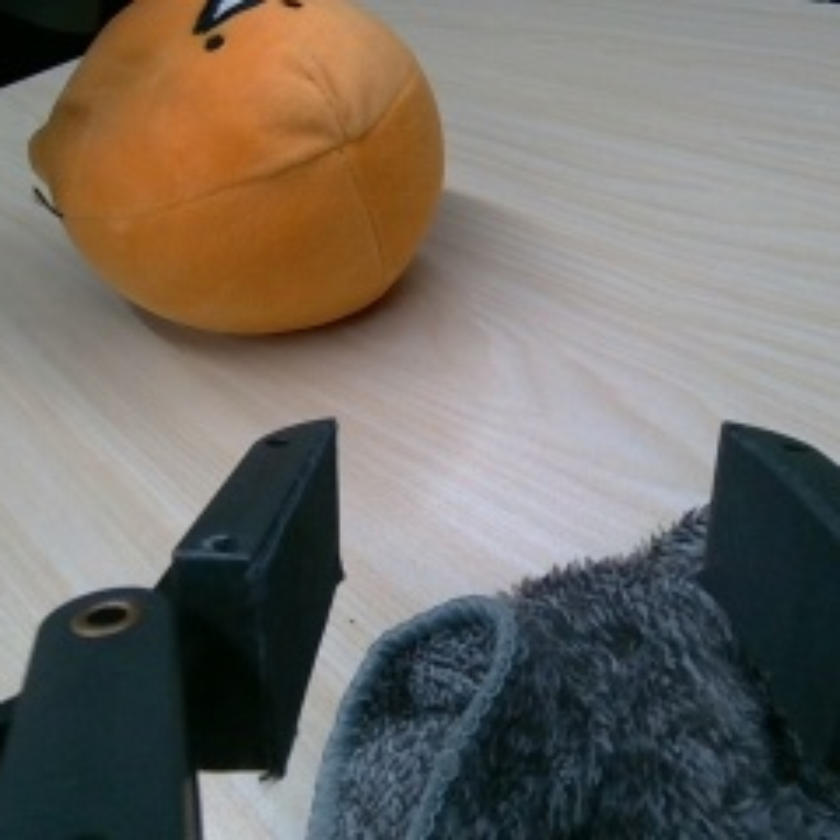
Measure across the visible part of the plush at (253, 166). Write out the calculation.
Physical span ~ 13.2 cm
Edges: (33, 166), (442, 166)
Apparent span = 442 - 33 = 409 px
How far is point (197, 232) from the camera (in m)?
0.219
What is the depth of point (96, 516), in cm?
22.4
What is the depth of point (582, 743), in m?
0.131
